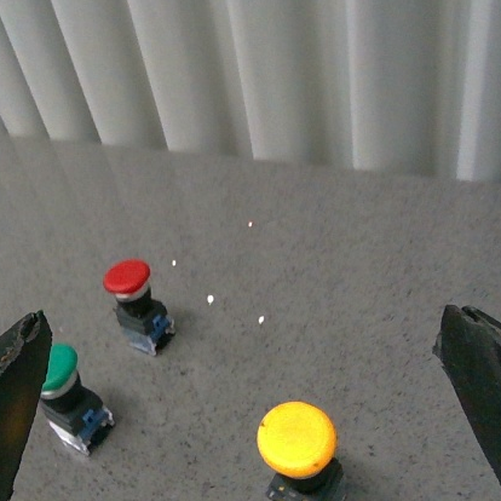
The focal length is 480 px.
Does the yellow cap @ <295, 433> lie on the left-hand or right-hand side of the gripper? Right
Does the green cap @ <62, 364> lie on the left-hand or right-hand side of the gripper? Left
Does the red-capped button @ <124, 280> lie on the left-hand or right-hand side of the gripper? Left
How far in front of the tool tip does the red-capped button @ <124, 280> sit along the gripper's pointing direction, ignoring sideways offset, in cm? 21.8 centimeters
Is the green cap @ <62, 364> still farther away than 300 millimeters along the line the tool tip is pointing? Nope
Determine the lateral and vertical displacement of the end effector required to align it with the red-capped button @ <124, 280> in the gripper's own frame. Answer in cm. Left: 5.9 centimeters, down: 15.6 centimeters
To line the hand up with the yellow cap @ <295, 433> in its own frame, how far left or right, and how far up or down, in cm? Right: 4.3 centimeters, down: 14.0 centimeters
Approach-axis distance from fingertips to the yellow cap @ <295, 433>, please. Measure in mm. 74 millimeters
